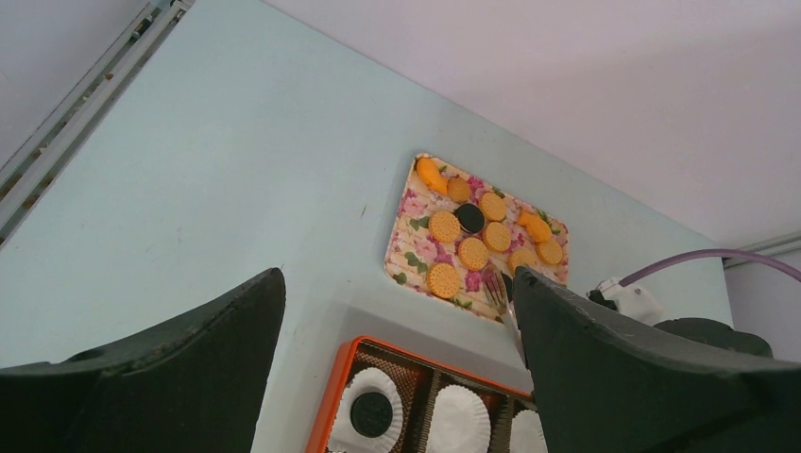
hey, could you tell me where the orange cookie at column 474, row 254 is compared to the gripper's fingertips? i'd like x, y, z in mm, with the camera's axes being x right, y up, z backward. 104, -20, -433
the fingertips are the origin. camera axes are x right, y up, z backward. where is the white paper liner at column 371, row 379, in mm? -34, -155, -312
